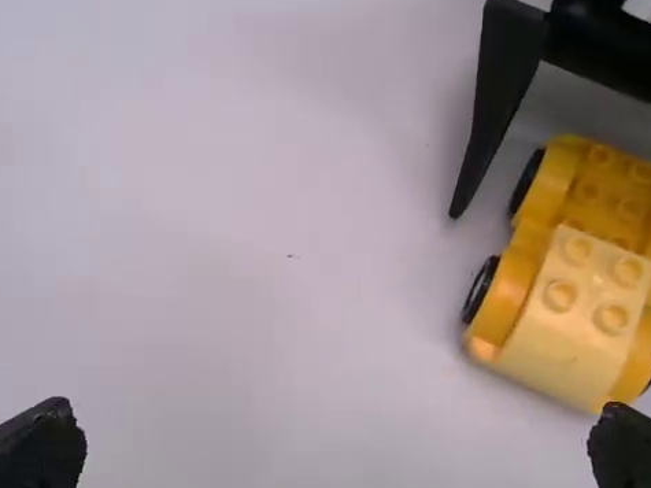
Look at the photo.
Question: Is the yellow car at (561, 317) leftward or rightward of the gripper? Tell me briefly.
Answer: Right, that's it.

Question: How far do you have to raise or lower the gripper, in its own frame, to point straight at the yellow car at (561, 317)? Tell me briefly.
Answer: Go 0.020 m down.

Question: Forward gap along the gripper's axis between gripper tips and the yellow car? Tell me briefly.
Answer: Around 0.064 m forward.

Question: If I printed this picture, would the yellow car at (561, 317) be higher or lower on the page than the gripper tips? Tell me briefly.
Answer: In the picture, the yellow car at (561, 317) appears higher than the gripper tips.

